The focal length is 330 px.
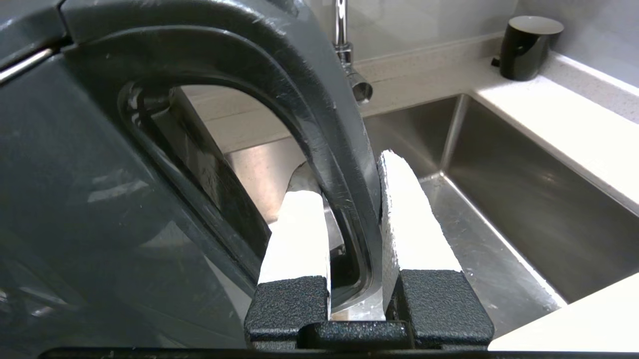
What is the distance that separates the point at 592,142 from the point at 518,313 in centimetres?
30.0

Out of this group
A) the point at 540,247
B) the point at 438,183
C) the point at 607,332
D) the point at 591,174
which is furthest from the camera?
the point at 438,183

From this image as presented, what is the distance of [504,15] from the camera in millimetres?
682

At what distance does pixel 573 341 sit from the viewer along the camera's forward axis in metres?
0.302

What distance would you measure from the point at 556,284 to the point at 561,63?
0.412 meters

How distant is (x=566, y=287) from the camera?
0.544 metres

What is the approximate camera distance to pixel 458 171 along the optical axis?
727 millimetres

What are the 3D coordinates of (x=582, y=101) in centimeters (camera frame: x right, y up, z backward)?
(47.1, 14.8, -58.1)

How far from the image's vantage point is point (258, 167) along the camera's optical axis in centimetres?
57.5

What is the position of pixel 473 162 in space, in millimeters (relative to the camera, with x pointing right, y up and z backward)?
(319, 45, -677)

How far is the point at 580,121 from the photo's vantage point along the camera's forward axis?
541 mm

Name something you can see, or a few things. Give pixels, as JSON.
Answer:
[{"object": "electric kettle", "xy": [100, 189]}]

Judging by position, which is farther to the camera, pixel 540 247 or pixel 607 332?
pixel 540 247

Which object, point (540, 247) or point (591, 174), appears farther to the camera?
point (540, 247)

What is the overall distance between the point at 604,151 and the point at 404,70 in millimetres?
359

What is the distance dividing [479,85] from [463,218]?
0.273 meters

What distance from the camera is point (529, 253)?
0.594 metres

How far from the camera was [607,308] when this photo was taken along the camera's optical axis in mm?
320
